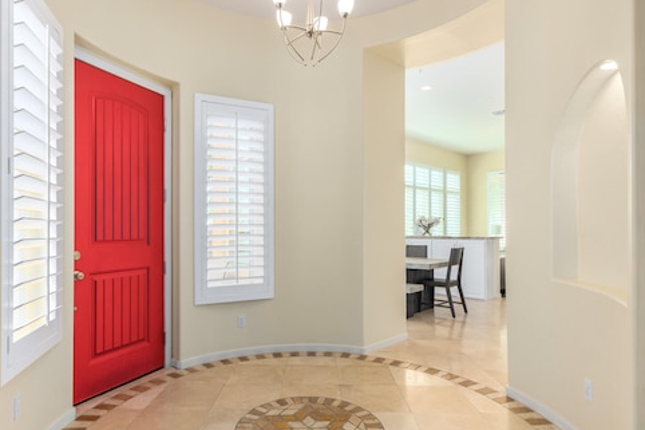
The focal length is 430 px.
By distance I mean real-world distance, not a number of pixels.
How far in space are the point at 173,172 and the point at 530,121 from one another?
2.70 meters

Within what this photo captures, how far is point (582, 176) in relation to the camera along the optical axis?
2.66m

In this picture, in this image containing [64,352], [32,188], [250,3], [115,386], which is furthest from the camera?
[250,3]

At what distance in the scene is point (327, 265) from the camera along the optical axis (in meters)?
4.10

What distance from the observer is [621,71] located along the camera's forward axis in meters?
1.99

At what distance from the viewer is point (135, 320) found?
323 cm

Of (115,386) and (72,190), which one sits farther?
(115,386)

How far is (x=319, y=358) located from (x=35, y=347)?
2411 millimetres

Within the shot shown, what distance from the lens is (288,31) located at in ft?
13.4

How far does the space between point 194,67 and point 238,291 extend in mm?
1972

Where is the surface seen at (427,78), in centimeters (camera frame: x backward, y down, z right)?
(-604, -187, 143)

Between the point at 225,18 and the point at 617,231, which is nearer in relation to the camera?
the point at 617,231

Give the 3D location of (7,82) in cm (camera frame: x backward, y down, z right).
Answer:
(-178, -57, -137)

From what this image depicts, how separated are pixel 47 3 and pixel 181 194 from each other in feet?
5.25

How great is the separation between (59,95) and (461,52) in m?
3.41

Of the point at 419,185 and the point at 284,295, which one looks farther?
the point at 419,185

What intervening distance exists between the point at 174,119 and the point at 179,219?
2.73ft

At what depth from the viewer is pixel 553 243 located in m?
2.70

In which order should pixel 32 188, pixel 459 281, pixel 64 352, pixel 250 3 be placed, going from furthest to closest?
pixel 459 281 > pixel 250 3 > pixel 64 352 > pixel 32 188

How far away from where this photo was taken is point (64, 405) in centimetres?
247

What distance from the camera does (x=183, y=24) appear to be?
139 inches

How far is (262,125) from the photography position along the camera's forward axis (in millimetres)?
3935

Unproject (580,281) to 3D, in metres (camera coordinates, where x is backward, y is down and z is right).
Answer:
(-2.59, 0.40, 1.50)
